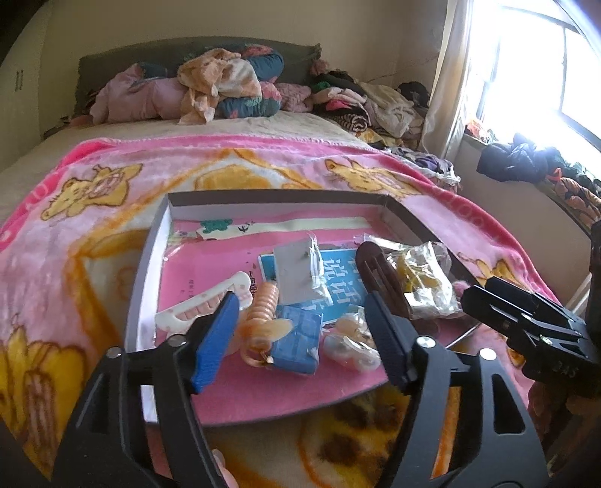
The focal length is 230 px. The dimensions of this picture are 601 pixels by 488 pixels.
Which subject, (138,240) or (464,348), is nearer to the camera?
(464,348)

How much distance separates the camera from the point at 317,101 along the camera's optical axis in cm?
146.1

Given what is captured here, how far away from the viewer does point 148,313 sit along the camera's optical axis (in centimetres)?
13.3

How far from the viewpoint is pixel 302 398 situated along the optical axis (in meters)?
0.123

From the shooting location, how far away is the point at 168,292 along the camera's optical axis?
169mm

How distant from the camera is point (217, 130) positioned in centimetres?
70.5

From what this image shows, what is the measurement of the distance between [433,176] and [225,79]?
121.4 centimetres

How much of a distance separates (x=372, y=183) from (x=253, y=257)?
1.083 feet

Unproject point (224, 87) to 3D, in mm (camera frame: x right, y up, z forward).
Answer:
(-344, 690, 847)

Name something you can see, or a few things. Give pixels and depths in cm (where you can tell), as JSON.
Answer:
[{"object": "blue packet", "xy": [296, 339], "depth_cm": 13.2}, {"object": "pink cartoon blanket", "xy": [94, 240]}, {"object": "orange coil hair tie", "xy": [263, 303]}, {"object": "shallow grey box", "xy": [148, 247], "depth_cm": 16.1}, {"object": "white hair clip", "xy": [194, 306], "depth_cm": 13.6}]

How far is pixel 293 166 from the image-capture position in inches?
18.10

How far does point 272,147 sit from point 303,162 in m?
0.117

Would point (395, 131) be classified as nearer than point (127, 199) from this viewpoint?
No

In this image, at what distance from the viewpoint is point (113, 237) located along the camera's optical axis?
200 millimetres

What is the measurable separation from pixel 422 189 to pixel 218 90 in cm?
94.1

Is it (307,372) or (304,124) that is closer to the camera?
(307,372)

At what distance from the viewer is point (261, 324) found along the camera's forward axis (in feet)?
0.433

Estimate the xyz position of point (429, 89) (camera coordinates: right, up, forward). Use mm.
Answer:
(1148, 1314, 1483)
